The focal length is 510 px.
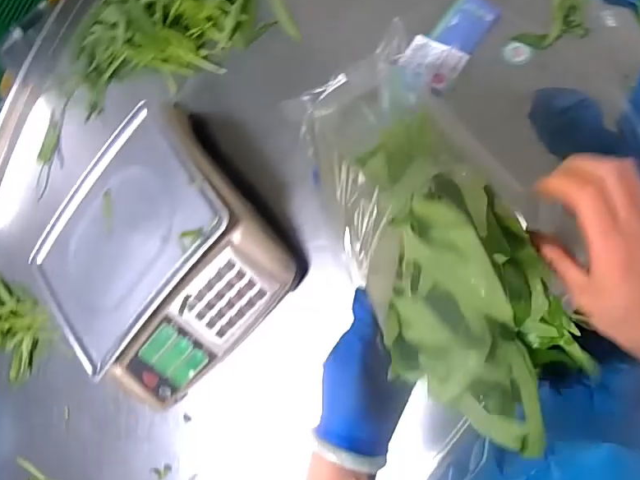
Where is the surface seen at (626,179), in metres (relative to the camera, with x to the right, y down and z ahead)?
(0.188, -0.046, 0.276)

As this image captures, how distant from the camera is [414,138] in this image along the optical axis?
487 mm

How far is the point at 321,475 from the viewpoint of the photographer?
0.370 m

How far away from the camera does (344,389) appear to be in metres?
0.378

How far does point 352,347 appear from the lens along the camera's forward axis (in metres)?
0.388

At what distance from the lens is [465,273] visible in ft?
0.968

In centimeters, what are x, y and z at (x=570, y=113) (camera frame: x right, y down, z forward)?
(29.9, -17.1, 56.8)

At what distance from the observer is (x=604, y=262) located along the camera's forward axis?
0.905ft

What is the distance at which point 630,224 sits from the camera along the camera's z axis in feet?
0.882

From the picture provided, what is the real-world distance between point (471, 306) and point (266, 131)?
51.4cm

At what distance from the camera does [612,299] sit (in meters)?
0.283

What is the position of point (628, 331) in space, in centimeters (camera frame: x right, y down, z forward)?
(20.4, 5.6, 28.9)

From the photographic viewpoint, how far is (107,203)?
720 mm
